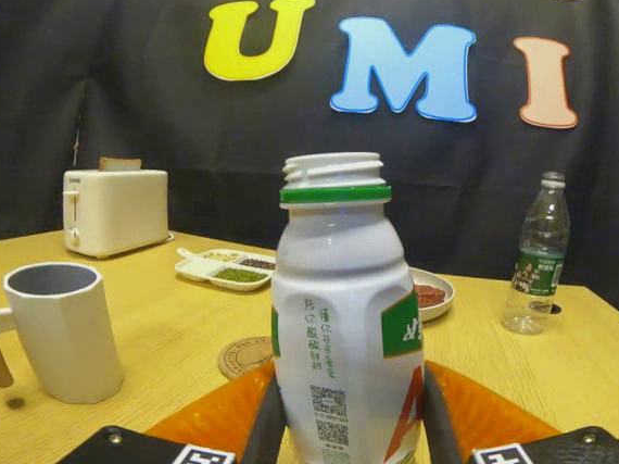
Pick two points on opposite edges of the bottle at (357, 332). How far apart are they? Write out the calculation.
Real span ≈ 4.8 cm
Opposite edges: (273, 336), (422, 330)
Span in pixels = √((422 − 273)² + (336 − 330)²) = 149 px
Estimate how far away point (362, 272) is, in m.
0.102
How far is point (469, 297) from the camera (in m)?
0.518
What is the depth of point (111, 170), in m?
0.565
